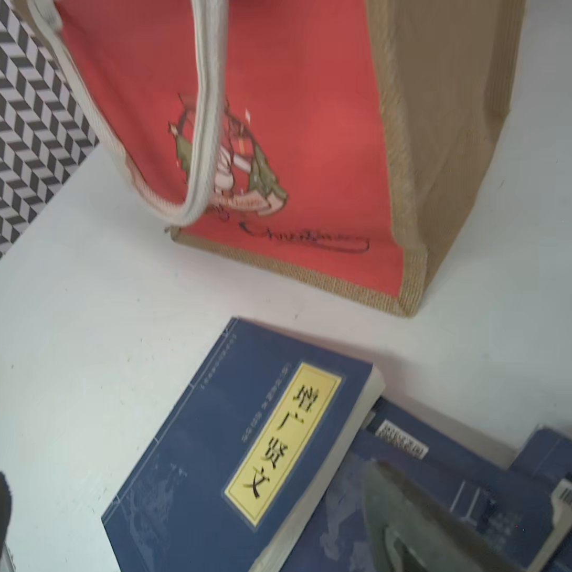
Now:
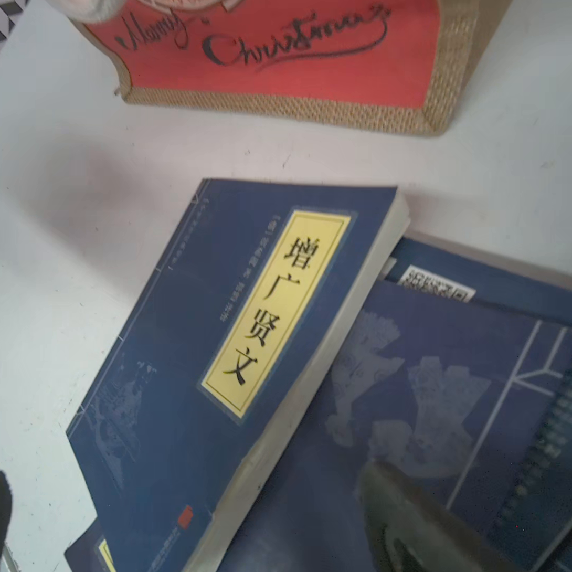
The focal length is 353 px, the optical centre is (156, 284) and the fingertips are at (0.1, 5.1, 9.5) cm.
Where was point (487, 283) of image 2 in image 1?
[436, 445]
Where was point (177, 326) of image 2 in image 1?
[207, 441]
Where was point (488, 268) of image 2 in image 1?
[438, 434]
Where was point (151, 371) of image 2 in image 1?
[182, 474]
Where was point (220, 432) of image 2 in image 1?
[237, 535]
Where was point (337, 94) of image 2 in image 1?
[336, 274]
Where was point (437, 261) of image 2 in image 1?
[404, 420]
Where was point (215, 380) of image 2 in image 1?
[236, 490]
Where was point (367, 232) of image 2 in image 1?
[352, 393]
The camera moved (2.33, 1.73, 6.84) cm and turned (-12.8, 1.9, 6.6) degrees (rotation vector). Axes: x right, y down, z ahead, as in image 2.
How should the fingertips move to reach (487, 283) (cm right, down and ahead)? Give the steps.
Match in image 1: (436, 445)
Lens distortion: small
Corrected for the turn = (436, 445) rotated by (12.8, -1.9, -6.6) degrees = (412, 326)
Parallax in x = 412 - 487 = -75 px
Pixels from centre = 412 - 156 = 256 px
Depth = (focal length × move right - pixels from centre × move ahead) / parallax = (353 × 2.33 - 256 × 6.84) / (-75) = (822.49 - 1751.04) / (-75) = -928.55 / (-75) = 12.4 cm
Right of the camera = (x - centre x) × depth / focal length = (487 - 156) × 12.4 / 353 = 11.6 cm
Down from the camera = (y - centre y) × depth / focal length = (283 - 284) × 12.4 / 353 = 0.0 cm
Offset = (right, down, depth) - fingertips = (11.6, 0.0, 12.4) - (0.1, 5.1, 9.5) = (11.5, -5.1, 2.9) cm
If I closed now, would that point be between the fingertips? no
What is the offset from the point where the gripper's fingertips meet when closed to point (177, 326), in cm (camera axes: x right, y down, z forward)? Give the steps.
Match in image 1: (207, 441)
Lens distortion: small
Corrected for the turn = (207, 441) rotated by (12.8, -1.9, -6.6) degrees = (204, 348)
Parallax in x = 204 - 177 = 27 px
Pixels from centre = 204 - 156 = 48 px
Depth = (focal length × move right - pixels from centre × move ahead) / parallax = (353 × 2.33 - 48 × 6.84) / 27 = (822.49 - 328.32) / 27 = 494.17 / 27 = 18.3 cm
Right of the camera ≈ 1.1 cm
Down from the camera ≈ 2.0 cm
Offset = (right, down, depth) - fingertips = (1.1, 2.0, 18.3) - (0.1, 5.1, 9.5) = (1.0, -3.1, 8.8) cm
If I closed now, would that point be between the fingertips? no
